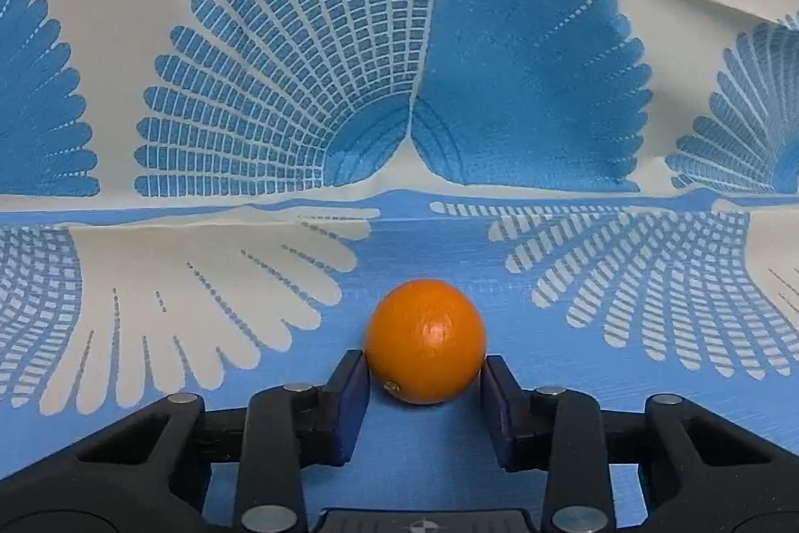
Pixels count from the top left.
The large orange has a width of four centimetres.
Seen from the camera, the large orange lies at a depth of fifteen centimetres.
